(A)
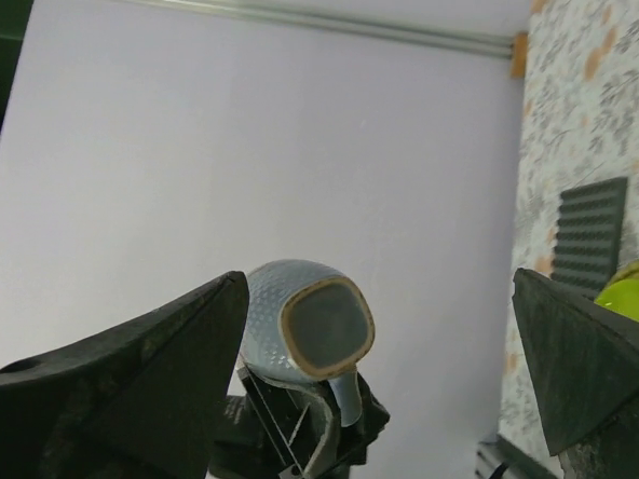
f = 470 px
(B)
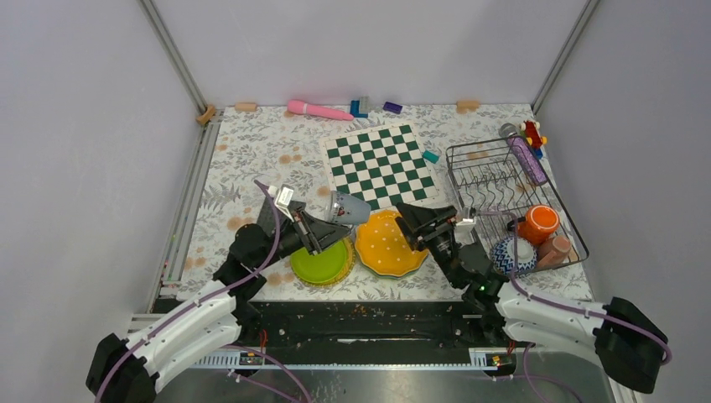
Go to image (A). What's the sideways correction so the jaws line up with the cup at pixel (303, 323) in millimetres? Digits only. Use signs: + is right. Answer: -33
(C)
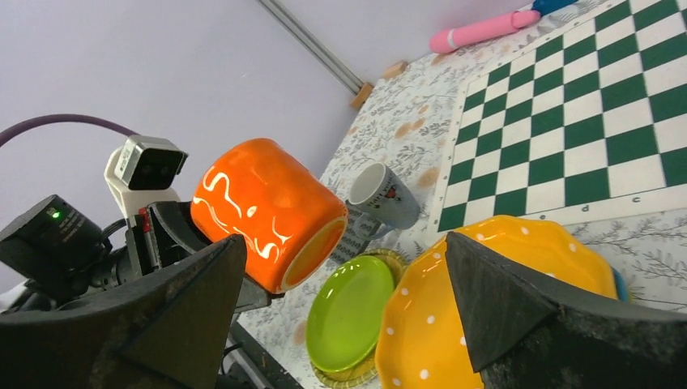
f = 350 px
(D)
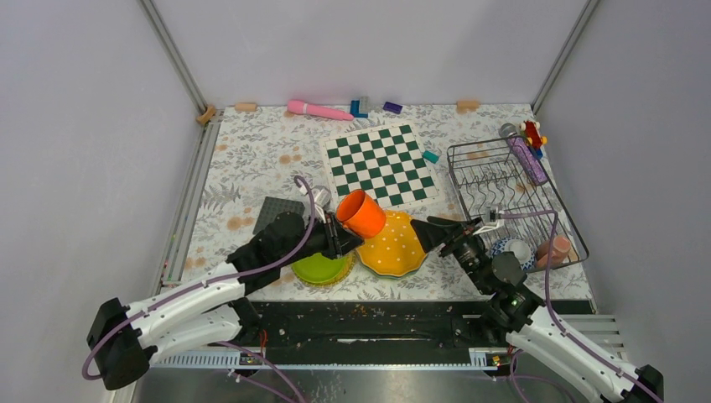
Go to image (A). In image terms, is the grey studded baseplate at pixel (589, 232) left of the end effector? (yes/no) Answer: no
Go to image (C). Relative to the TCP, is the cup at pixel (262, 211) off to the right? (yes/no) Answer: no
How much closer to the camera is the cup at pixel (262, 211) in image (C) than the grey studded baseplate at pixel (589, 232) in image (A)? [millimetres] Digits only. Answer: 239
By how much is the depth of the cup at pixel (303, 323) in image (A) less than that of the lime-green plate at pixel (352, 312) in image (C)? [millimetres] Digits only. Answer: 250
